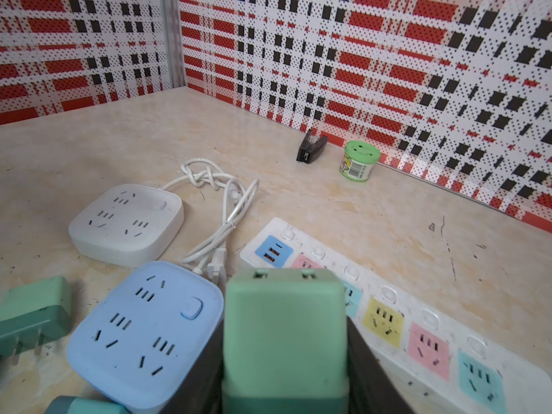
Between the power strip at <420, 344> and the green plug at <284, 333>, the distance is 21 cm.
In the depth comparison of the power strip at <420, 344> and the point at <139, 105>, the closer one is the power strip at <420, 344>.
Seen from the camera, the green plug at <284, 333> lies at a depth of 7 cm.
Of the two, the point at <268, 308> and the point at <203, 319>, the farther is the point at <203, 319>.
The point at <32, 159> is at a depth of 37 cm.
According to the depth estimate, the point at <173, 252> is 28 cm from the camera.
